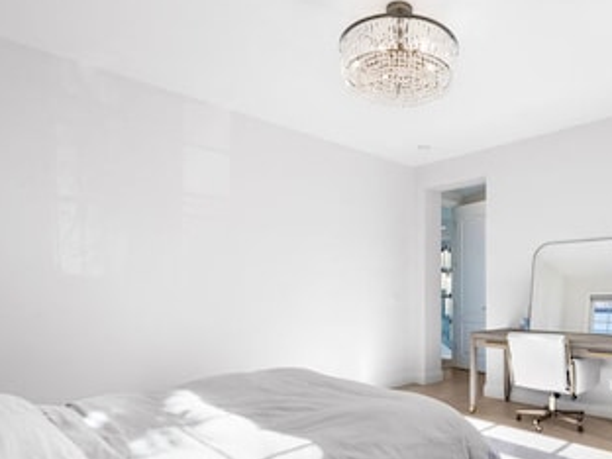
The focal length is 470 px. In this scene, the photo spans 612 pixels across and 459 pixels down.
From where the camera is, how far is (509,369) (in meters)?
4.23

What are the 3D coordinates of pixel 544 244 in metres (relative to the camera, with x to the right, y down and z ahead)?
(2.28, 0.13, 4.03)

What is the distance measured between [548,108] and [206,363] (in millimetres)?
3451

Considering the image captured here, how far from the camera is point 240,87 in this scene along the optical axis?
12.4 ft

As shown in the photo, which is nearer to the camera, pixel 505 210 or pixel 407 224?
pixel 505 210

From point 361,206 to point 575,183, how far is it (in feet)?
7.08

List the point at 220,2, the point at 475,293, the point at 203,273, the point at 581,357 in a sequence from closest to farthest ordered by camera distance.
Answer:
the point at 220,2 < the point at 581,357 < the point at 203,273 < the point at 475,293

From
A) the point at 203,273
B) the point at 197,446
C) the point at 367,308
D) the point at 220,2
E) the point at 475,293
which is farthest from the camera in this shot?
the point at 475,293

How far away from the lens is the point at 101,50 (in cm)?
344

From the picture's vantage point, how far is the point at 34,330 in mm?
3324

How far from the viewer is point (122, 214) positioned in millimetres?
3707

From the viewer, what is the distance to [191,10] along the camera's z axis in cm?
286

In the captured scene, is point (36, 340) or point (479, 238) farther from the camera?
point (479, 238)

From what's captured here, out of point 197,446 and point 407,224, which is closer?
point 197,446

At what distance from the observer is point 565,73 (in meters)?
2.99

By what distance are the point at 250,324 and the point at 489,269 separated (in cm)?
241

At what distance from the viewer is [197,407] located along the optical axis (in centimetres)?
210

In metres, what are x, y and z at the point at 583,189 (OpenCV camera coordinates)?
(2.50, -0.37, 3.77)

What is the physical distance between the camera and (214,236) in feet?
13.4

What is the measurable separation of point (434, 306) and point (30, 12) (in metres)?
4.28

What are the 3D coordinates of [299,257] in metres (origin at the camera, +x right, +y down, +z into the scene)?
(0.00, 0.29, 4.50)

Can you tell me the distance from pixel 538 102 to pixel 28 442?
3.67 meters

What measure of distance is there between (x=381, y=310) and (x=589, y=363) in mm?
2224
